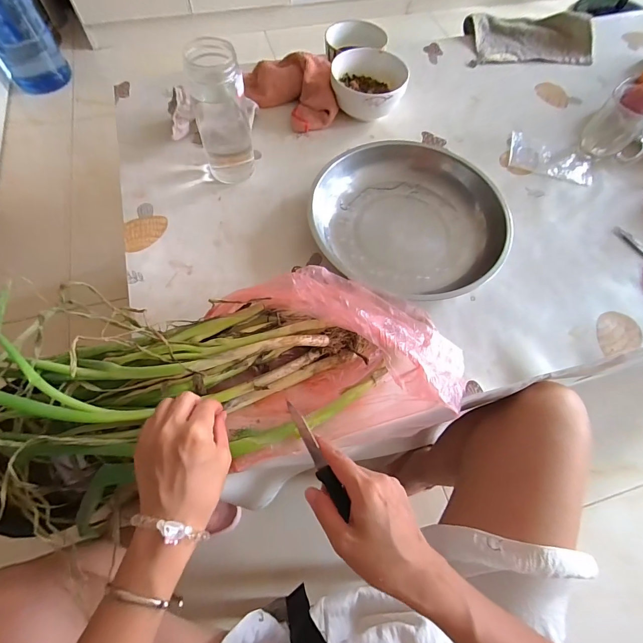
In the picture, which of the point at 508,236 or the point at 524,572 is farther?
the point at 508,236

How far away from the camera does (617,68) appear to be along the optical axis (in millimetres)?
772

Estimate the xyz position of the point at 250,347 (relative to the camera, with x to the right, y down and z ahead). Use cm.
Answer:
(-7.4, 2.7, 37.2)

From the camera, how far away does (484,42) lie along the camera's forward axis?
753 mm

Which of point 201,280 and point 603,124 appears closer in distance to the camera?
point 201,280

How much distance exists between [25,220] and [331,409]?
45.84 inches

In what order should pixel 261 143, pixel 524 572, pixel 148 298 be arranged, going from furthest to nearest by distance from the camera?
pixel 261 143, pixel 148 298, pixel 524 572

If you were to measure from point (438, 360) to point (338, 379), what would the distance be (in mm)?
109

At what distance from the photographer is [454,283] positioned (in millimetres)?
474

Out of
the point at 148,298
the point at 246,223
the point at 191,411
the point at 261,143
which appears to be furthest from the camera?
the point at 261,143

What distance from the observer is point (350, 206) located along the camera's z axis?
537mm

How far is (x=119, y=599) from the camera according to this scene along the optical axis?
264mm

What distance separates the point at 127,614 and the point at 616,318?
1.993ft

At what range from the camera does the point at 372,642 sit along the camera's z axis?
339 millimetres

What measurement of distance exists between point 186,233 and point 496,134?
55.3cm

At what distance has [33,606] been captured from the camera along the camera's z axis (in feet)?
1.18

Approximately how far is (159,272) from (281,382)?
22.9 cm

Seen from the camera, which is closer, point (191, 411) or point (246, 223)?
point (191, 411)

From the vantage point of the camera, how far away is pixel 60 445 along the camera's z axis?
1.148 ft

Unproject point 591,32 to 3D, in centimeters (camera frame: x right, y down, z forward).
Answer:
(56.5, -60.4, 74.9)

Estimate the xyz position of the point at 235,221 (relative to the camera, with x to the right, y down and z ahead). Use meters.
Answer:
(-0.123, -0.144, 0.516)

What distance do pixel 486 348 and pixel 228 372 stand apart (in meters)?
0.31

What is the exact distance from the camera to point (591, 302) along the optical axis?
0.49 metres
